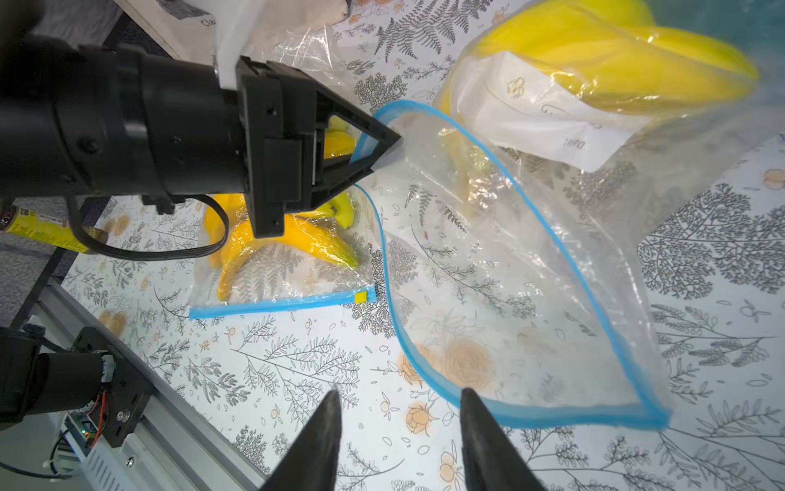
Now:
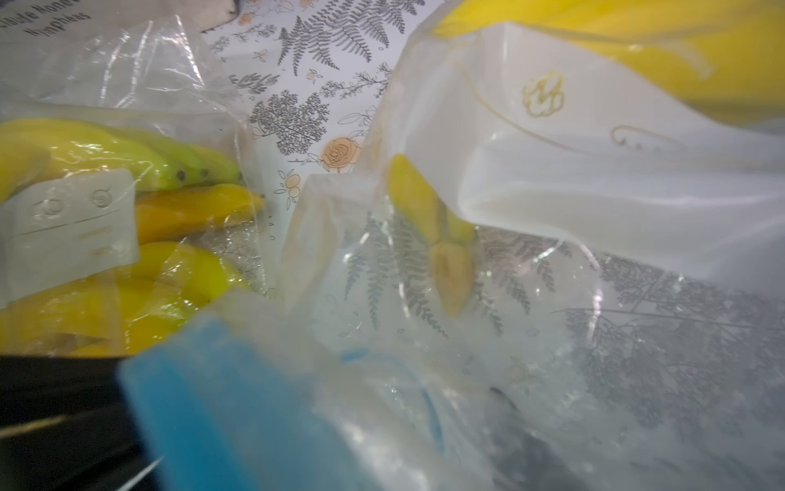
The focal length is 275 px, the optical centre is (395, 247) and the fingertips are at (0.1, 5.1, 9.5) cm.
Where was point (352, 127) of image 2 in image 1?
[421, 100]
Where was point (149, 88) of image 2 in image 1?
[303, 68]
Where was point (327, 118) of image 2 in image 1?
[405, 93]
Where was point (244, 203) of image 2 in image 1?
[349, 144]
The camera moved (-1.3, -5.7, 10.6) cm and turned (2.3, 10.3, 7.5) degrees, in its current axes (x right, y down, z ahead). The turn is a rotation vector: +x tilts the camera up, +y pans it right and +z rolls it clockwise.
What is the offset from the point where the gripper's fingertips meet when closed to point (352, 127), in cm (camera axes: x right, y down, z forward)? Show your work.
Match in image 1: (421, 100)
Lens distortion: small, but non-square pixels can throw off triangulation
Depth by eye ≈ 22.5 cm
Right of the camera ≈ -3.6 cm
Down from the camera ≈ -9.2 cm
Offset = (right, down, depth) - fingertips = (-3.6, -9.2, 22.5) - (0.1, 5.1, 9.5) = (-3.7, -14.3, 13.0) cm
Between the fingers? no
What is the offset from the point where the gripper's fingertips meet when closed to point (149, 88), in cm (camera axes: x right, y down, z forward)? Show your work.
Match in image 1: (303, 68)
Lens distortion: small
Without the rotation = (303, 68) rotated by (-2.3, -10.3, -7.5) degrees = (223, 86)
Parallax in x = 223 - 149 = 74 px
Pixels from centre = 223 - 395 = -172 px
Depth = (focal length · move right - pixels from centre · move ahead) / parallax = (275 · (-1.3) - (-172) · 10.6) / 74 = (-357.5 - (-1823.2)) / 74 = 1465.7 / 74 = 19.8 cm
Right of the camera ≈ -17.8 cm
Down from the camera ≈ -10.7 cm
Offset = (right, down, depth) - fingertips = (-17.8, -10.7, 19.8) - (0.1, 5.1, 9.5) = (-17.9, -15.8, 10.3) cm
Between the fingers? no
